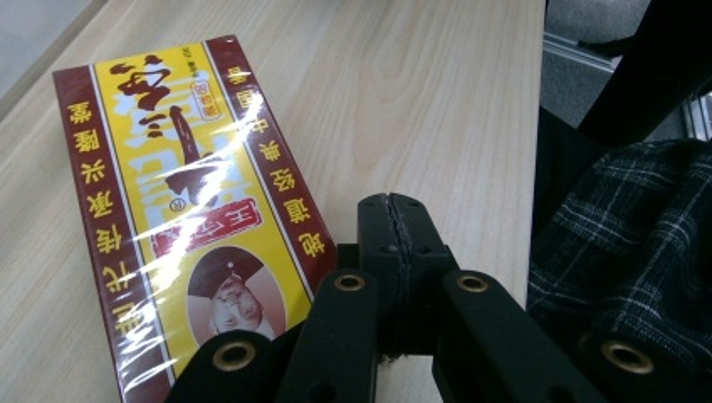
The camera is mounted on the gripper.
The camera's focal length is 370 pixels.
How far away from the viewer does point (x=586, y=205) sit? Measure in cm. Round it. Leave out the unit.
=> 22
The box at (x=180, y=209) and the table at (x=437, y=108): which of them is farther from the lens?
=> table
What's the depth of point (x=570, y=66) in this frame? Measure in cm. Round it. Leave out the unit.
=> 121
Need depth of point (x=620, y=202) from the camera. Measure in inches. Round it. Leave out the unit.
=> 9
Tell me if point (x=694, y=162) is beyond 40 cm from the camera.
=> no
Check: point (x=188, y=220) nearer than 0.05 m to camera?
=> no
